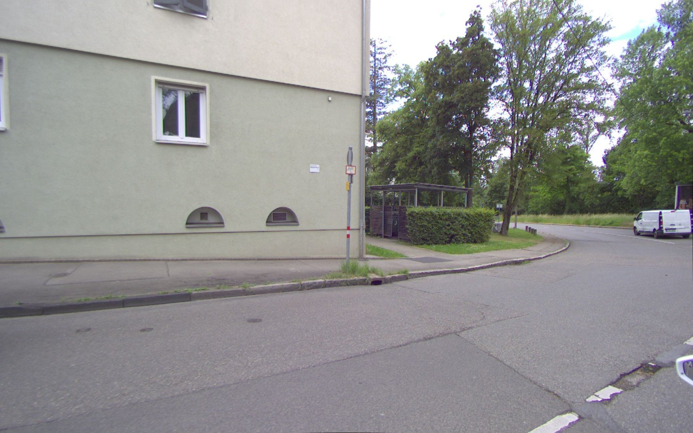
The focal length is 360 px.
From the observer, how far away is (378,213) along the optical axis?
67.2 ft

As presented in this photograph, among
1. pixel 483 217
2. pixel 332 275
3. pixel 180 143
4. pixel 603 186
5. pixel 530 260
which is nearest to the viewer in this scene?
pixel 332 275

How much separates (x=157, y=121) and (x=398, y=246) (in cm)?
952

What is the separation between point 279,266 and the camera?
27.7ft

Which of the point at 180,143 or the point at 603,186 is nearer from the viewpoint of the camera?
the point at 180,143

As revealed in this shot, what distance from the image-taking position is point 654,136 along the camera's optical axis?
92.8 feet

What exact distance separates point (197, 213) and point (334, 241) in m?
3.88

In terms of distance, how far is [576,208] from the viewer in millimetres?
56539

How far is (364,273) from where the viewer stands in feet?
27.8

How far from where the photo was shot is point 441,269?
1009 centimetres

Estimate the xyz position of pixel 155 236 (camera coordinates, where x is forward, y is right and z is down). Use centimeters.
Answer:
(862, -471, 41)

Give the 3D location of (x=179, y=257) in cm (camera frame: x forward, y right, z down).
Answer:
(872, -416, 89)

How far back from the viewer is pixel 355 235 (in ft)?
36.1

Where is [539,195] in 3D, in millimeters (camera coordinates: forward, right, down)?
(59519, 31911, -3861)

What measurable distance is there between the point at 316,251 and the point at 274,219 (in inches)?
59.8

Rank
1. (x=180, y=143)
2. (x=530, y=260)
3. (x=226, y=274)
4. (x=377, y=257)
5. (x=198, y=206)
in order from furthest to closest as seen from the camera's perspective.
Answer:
(x=530, y=260) > (x=377, y=257) > (x=198, y=206) > (x=180, y=143) > (x=226, y=274)

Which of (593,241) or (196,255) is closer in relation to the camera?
(196,255)

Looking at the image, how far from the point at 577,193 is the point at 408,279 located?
184ft

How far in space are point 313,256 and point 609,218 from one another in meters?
43.2

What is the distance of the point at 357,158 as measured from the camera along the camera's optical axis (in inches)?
428

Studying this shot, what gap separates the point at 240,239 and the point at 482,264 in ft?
24.2

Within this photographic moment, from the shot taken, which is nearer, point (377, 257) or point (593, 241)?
point (377, 257)

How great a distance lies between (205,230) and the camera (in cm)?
908
